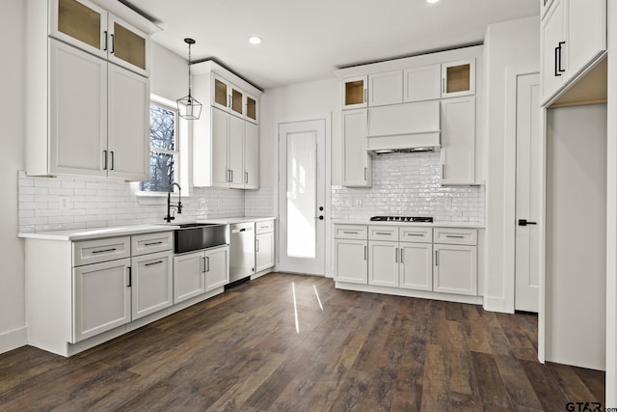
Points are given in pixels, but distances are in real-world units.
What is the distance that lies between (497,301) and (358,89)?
3.13 metres

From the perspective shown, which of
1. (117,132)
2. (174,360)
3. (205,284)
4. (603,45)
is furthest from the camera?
(205,284)

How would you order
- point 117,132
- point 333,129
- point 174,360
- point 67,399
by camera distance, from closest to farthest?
1. point 67,399
2. point 174,360
3. point 117,132
4. point 333,129

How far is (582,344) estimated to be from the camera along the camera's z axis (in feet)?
7.91

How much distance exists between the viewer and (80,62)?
2.85m

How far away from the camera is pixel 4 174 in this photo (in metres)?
2.69

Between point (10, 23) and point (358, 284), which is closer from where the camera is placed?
point (10, 23)

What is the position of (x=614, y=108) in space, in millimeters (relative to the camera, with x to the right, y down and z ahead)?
(1299, -413, 1462)

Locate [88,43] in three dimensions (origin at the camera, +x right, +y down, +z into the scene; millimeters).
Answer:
(-1866, -1372, 2918)

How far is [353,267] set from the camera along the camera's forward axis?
177 inches

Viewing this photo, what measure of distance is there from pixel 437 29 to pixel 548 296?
2.92 meters

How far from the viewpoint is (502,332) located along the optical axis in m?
3.11

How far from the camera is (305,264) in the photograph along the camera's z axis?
5.46 metres

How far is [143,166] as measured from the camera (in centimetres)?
343

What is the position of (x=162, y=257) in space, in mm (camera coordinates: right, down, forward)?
(-1432, 501, 3377)

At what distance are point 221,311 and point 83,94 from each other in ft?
7.88

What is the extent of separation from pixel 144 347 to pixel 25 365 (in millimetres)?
767

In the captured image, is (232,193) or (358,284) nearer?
(358,284)

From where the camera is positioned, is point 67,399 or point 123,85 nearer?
point 67,399

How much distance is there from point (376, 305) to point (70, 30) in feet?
12.7

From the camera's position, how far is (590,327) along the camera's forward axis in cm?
238

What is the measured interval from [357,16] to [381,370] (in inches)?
129

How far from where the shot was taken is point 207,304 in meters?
3.92
